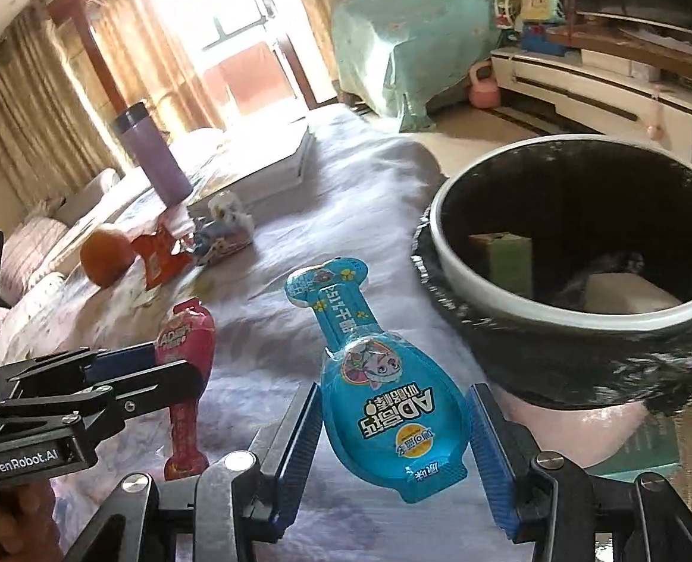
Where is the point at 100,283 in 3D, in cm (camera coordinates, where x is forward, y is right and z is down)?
(43.8, -35.2, -0.1)

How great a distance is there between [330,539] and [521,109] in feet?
5.873

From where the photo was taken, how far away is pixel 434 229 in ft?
0.655

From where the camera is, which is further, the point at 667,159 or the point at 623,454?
the point at 623,454

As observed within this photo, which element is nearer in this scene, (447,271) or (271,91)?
(447,271)

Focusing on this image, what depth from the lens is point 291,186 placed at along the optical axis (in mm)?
380

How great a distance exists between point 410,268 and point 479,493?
131 millimetres

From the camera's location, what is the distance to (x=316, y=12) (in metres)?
1.908

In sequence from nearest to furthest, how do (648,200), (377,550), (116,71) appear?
(377,550)
(648,200)
(116,71)

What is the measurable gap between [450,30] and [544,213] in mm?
1652

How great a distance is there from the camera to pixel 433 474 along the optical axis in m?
0.095

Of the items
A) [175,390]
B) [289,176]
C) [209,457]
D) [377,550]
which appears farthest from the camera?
[289,176]

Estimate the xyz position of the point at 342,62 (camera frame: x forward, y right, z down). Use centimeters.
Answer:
(208.1, -6.1, -141.6)

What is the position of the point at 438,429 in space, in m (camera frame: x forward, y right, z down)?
(0.101, 0.027, 0.044)

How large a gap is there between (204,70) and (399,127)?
94.47 inches

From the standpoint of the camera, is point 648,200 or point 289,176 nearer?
point 648,200

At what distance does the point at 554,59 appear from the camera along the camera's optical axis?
1.048 meters

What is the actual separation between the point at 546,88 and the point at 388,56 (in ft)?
2.467

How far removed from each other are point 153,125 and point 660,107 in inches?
48.00

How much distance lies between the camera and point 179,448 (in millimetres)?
140

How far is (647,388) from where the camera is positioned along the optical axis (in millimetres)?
110

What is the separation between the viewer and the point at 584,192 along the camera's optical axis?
23.9cm

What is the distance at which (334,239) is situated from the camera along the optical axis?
10.54 inches
